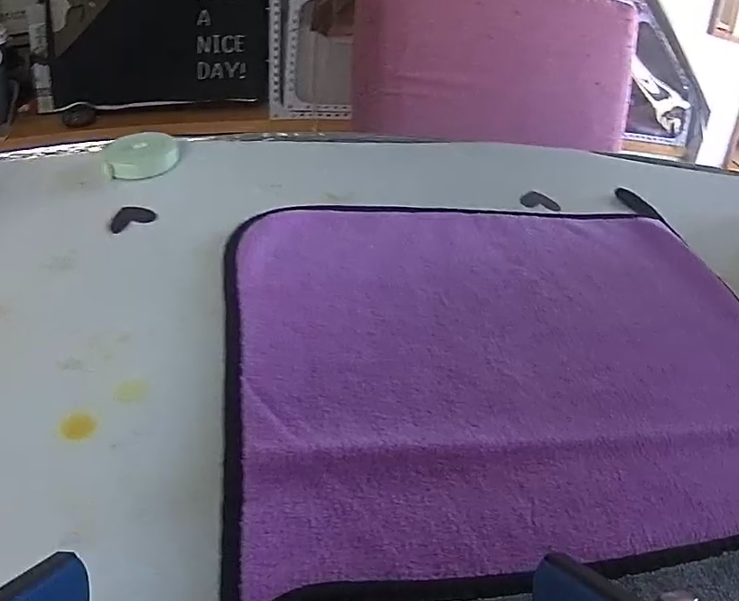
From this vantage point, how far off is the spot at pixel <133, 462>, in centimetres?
It's about 23.1 cm away.
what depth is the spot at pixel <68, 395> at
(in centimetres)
Depth: 25.4 cm.
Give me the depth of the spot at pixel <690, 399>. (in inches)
Looks like 11.3 in.
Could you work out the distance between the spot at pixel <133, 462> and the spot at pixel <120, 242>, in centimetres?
Around 16.0 cm, point to point.
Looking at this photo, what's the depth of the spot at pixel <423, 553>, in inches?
The spot at pixel <423, 553> sits about 8.2 in away.
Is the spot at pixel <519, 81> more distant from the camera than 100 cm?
yep
